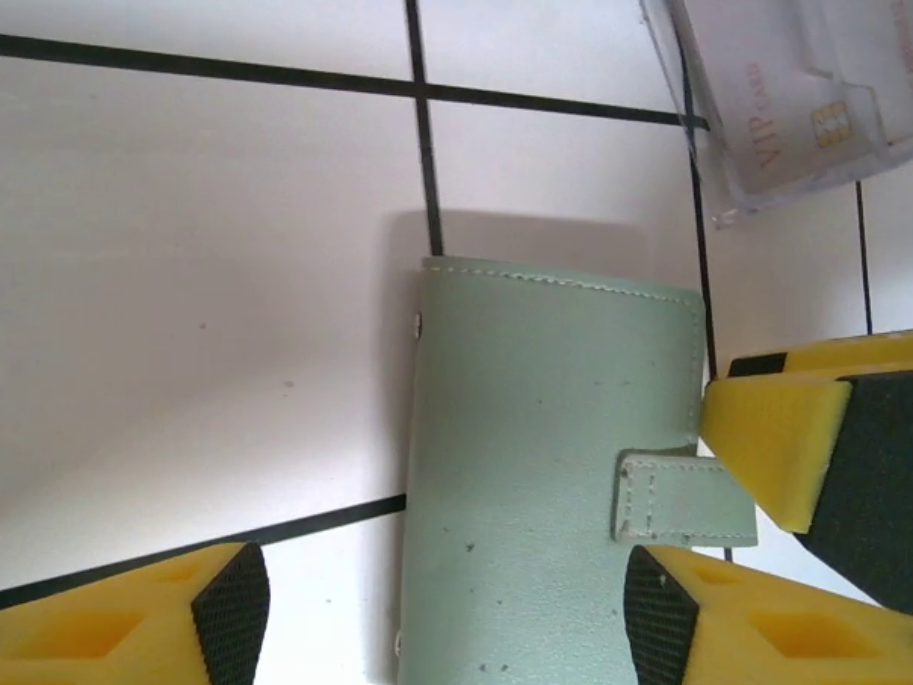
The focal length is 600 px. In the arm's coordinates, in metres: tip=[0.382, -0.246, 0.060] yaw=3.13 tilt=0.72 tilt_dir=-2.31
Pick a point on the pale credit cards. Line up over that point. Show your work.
Pale credit cards: pixel (795, 86)
Spot straight below the gripper: (336, 514)
Offset right in the image ≈ 0.132 m
Offset up in the image ≈ 0.119 m
Image right, in the arm's axes = (cos(yaw), sin(yaw)) = (cos(3.13), sin(3.13)) = (-1.000, 0.012)
Image up, in the arm's axes = (-sin(yaw), cos(yaw)) = (-0.012, -1.000)
Move = offset right × image right + offset up × image up = 0.132 × (-1.000, 0.012) + 0.119 × (-0.012, -1.000) = (-0.133, -0.117) m
Target = tip + move = (0.382, -0.246) + (-0.133, -0.117) = (0.249, -0.363) m
Length of the move = √((-0.133)² + (-0.117)²) = 0.177 m
Lined up before moving (within 0.02 m)? 0.177 ≥ 0.02, so no
